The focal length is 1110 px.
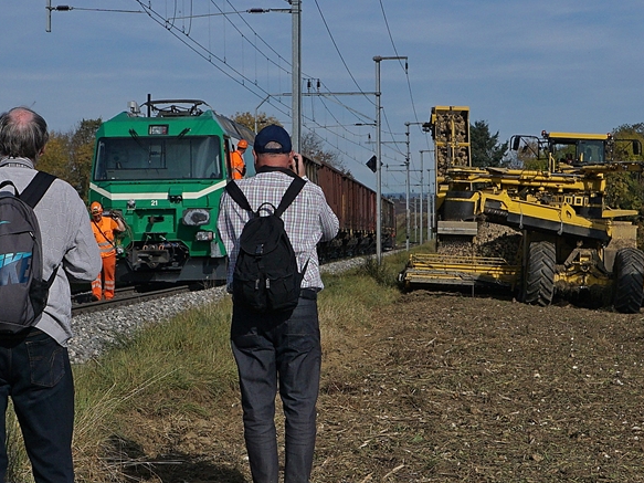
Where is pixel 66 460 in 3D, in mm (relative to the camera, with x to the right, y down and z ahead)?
(-994, 855, 4484)

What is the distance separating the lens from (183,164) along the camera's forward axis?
21140 mm

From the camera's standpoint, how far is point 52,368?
4329 millimetres

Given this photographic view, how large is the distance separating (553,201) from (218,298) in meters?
7.87

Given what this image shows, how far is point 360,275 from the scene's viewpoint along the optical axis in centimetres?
2562

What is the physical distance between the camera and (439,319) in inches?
615

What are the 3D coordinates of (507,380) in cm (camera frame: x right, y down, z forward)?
(164, 123, 974)

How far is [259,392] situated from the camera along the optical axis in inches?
223

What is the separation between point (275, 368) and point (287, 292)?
1.71 feet

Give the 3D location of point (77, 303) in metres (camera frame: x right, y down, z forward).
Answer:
(-3.77, 0.95, 17.66)

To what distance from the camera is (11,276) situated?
4122 millimetres

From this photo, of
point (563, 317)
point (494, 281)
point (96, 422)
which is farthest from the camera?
point (494, 281)

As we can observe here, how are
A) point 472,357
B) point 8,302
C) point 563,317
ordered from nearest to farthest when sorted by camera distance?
point 8,302
point 472,357
point 563,317

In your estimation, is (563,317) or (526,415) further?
(563,317)

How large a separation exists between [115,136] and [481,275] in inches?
293

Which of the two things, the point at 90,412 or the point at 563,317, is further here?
the point at 563,317

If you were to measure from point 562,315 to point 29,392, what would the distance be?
44.5ft

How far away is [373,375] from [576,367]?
2.02 m

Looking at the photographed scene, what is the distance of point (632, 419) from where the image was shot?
7.90 m

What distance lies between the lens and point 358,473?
634 centimetres

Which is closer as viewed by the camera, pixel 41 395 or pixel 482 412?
pixel 41 395

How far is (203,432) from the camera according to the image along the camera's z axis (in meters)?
7.71

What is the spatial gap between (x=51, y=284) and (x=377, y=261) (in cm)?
2845
